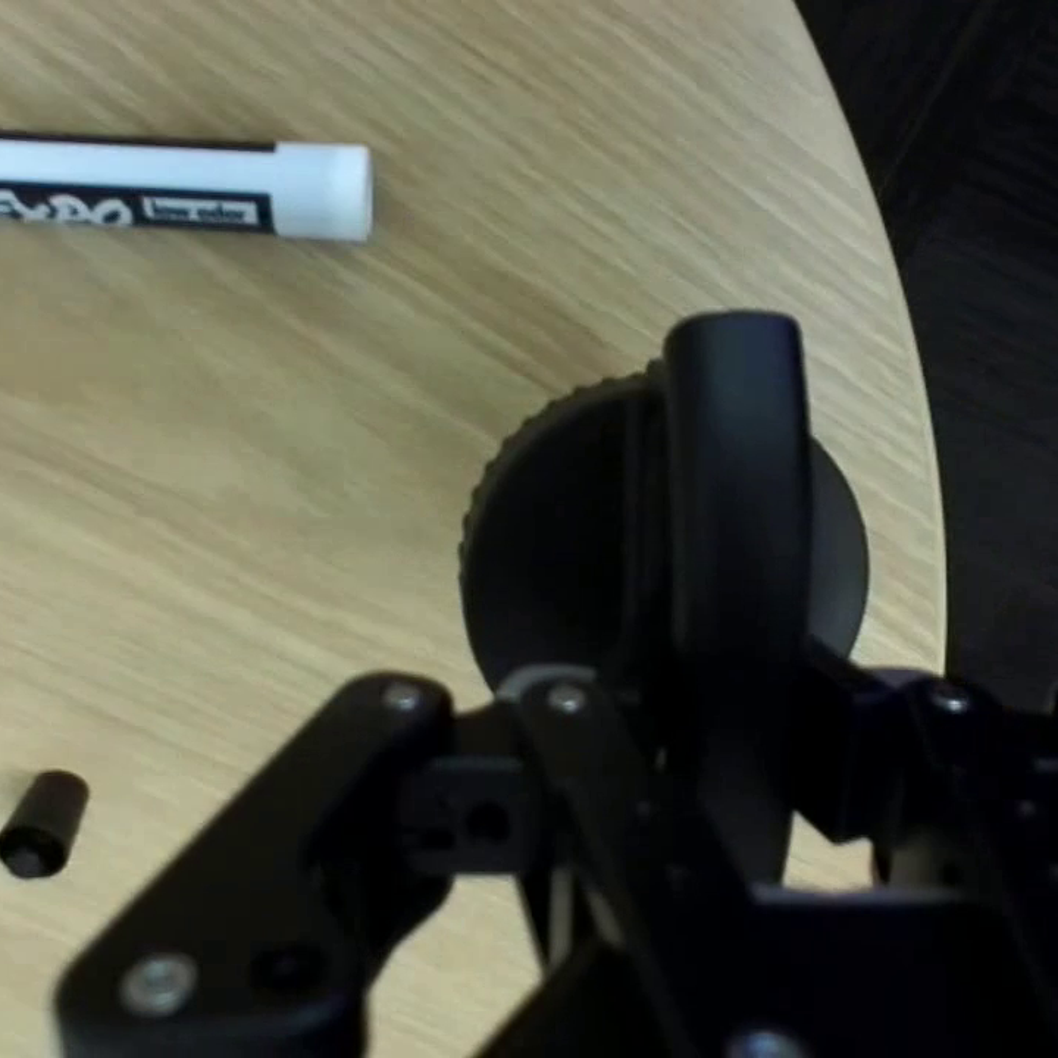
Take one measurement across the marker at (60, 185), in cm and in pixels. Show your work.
True size: about 1.6 cm
Opposite edges: (59, 223), (63, 136)
Apparent size = sqrt((63 - 59)^2 + (223 - 136)^2) = 87 px
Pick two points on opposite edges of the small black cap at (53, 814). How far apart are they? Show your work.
True size: about 2.9 cm
Opposite edges: (15, 875), (78, 776)
Apparent size = sqrt((78 - 15)^2 + (875 - 776)^2) = 117 px
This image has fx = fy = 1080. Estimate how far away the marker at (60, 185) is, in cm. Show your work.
Depth = focal length * true size / apparent size = 1080 * 1.6 / 87 = 19.9 cm
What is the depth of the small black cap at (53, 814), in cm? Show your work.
Depth = focal length * true size / apparent size = 1080 * 2.9 / 117 = 26.8 cm
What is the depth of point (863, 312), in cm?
24.2
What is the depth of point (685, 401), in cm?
14.3
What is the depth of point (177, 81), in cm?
21.5
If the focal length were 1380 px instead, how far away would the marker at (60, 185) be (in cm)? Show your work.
Depth = focal length * true size / apparent size = 1380 * 1.6 / 87 = 25.4 cm
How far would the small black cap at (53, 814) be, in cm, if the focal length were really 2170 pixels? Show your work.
Depth = focal length * true size / apparent size = 2170 * 2.9 / 117 = 53.8 cm
